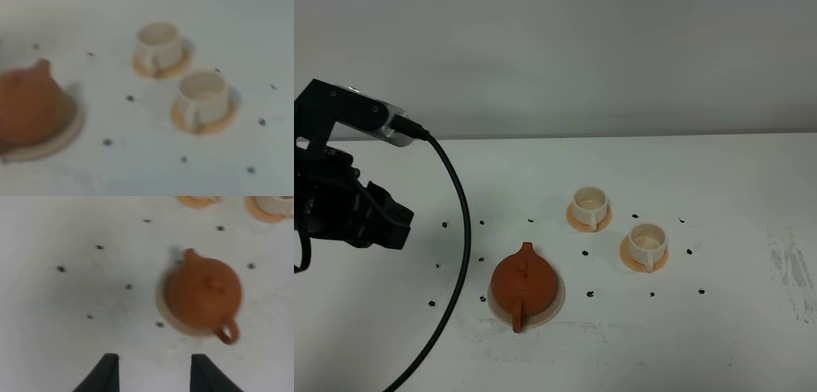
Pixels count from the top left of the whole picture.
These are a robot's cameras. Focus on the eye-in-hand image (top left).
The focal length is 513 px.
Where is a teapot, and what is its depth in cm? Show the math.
Location: (20, 110)
Endpoints: (2, 73), (34, 144)
Span in the image = √((34 − 2)² + (144 − 73)²) = 78 px
Actual span ≈ 8.1 cm
Distance from the camera = focal length × actual span ÷ span in the image = 513 × 8.1 ÷ 78 = 53.3 cm
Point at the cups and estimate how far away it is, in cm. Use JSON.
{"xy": [204, 94], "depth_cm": 58.0}
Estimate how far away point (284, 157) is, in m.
0.541
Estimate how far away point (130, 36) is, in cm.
71.2
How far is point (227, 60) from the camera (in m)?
0.664
